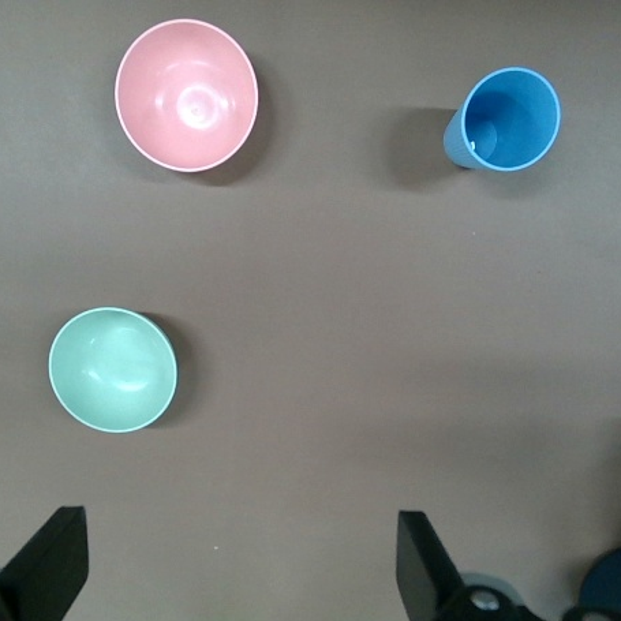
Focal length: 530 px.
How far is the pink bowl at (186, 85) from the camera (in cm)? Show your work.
Actual size ≈ 13.5 cm
Edge pixels: (115, 95), (257, 95)
Apparent size = 257 − 115 = 142 px
Depth = focal length × actual size ÷ apparent size = 530 × 13.5 ÷ 142 = 50.4 cm
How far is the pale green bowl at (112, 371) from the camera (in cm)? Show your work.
Actual size ≈ 13.3 cm
Edge pixels: (49, 369), (176, 369)
Apparent size = 176 − 49 = 127 px
Depth = focal length × actual size ÷ apparent size = 530 × 13.3 ÷ 127 = 55.5 cm
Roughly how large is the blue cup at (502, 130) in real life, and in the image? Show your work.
Actual size ≈ 8.9 cm
Edge pixels: (477, 168), (540, 75)
Apparent size = √((540 − 477)² + (168 − 75)²) = 112 px
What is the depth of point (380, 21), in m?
0.525
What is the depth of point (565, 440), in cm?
60.5
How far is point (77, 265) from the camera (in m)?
0.581
